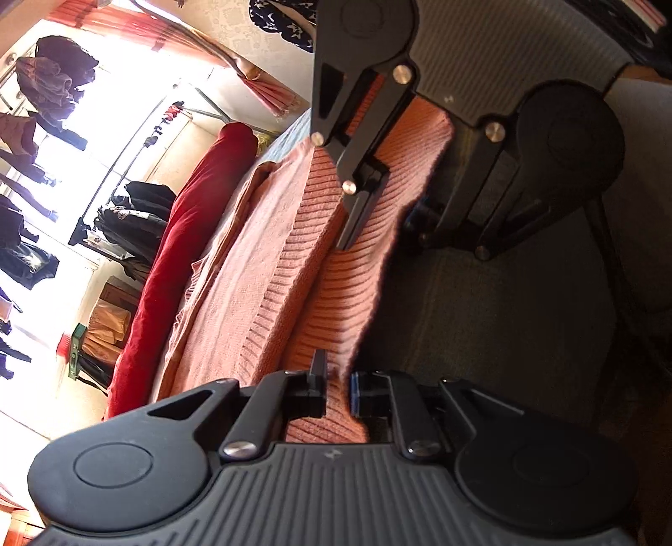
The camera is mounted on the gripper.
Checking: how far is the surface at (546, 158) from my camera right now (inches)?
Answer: 3.0 in.
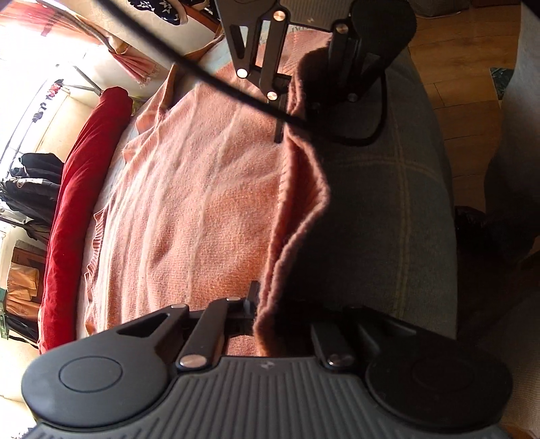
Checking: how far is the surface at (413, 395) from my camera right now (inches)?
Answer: 1.6 in.
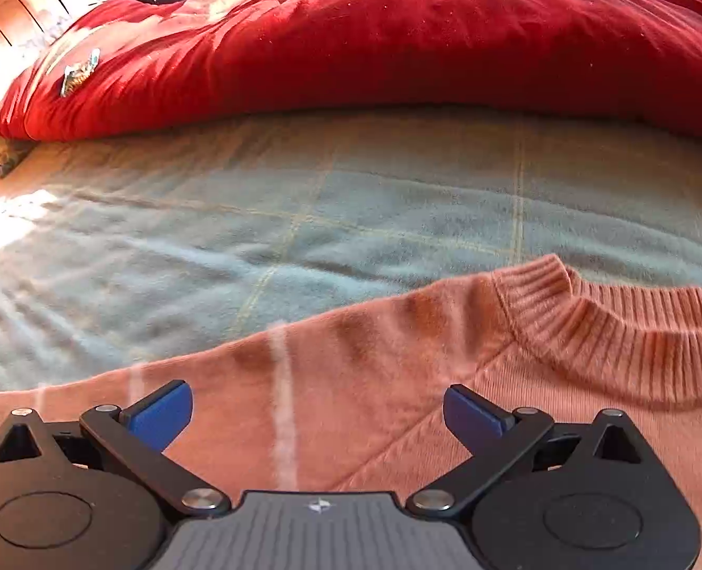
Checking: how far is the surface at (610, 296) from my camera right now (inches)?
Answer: 7.5 in.
